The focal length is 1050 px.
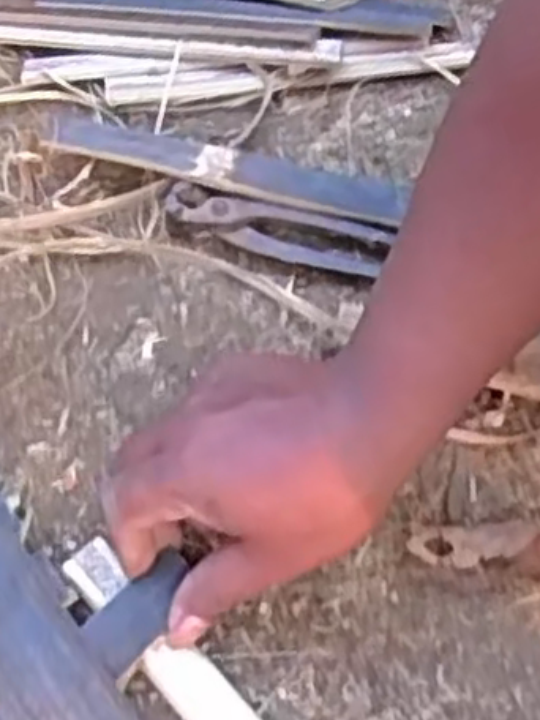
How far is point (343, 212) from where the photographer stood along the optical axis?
559 mm

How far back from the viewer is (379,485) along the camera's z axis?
17.22 inches

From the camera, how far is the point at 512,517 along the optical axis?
20.38 inches

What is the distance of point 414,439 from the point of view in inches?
16.86

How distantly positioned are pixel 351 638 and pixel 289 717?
0.136 feet

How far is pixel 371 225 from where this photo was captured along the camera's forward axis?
1.820ft

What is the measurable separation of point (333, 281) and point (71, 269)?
5.57 inches

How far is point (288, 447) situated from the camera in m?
0.429

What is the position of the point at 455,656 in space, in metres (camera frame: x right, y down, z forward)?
(0.078, 0.121, 0.481)

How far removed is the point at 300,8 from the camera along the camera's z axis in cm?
61.8

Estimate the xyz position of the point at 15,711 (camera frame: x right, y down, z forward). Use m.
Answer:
(-0.101, 0.135, 0.446)

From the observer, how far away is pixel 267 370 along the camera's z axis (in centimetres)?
47.3

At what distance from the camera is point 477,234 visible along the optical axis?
0.370 m

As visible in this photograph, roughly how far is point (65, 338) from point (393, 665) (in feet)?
0.724

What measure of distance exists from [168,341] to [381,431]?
15.9 centimetres

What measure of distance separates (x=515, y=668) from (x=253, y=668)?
0.110m

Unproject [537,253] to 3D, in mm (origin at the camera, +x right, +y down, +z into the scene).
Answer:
(93, -38, 369)
